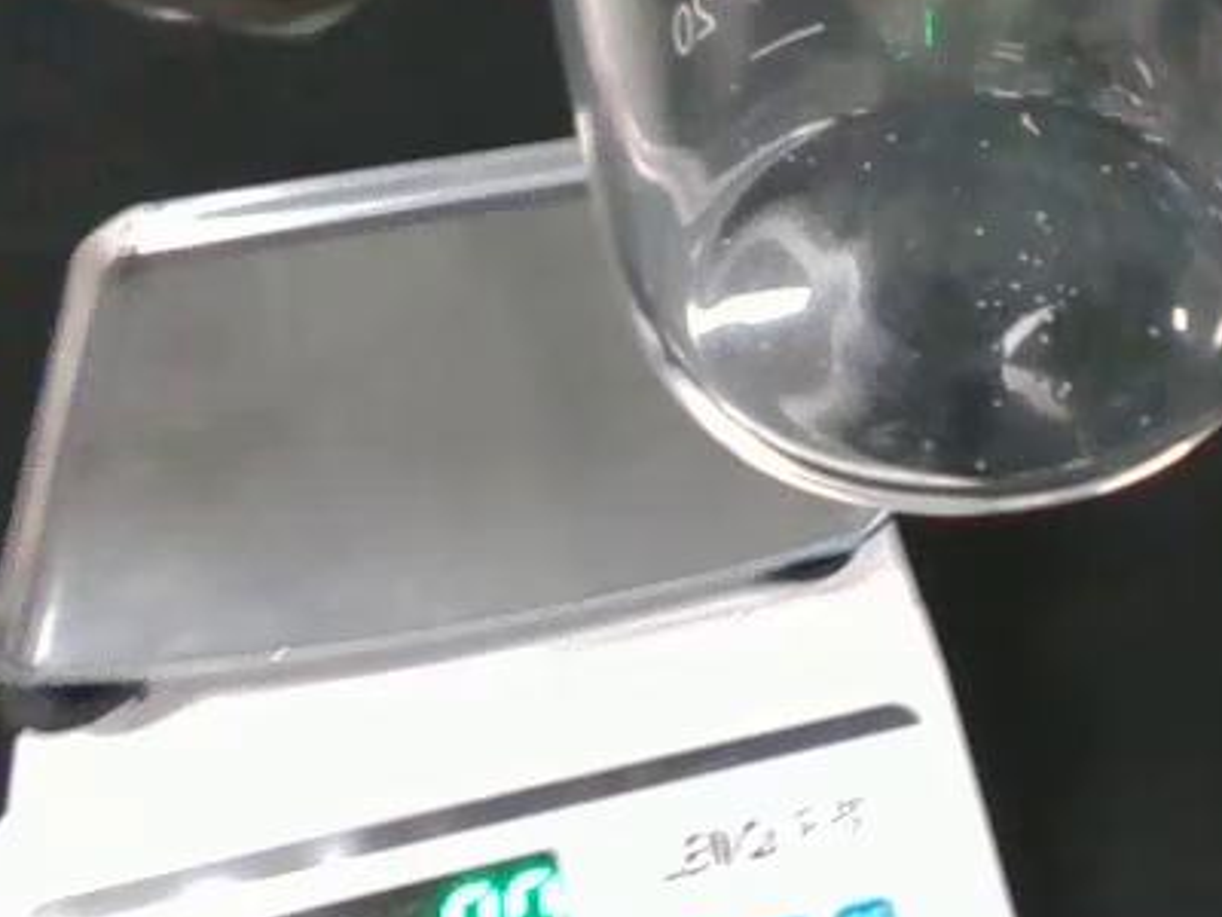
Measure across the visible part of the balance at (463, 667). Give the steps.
Physical size ≈ 18.3 cm
Edge pixels: (14, 780), (904, 557)
Size in the image = √((904 − 14)² + (780 − 557)²) = 918 px
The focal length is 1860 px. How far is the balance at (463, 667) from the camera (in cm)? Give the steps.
Depth = focal length × physical size / size in the image = 1860 × 18.3 / 918 = 37.1 cm
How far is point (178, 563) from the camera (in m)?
0.391
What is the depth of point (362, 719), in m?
0.375
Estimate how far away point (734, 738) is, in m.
0.373
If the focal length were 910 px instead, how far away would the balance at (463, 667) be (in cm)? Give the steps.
Depth = focal length × physical size / size in the image = 910 × 18.3 / 918 = 18.1 cm
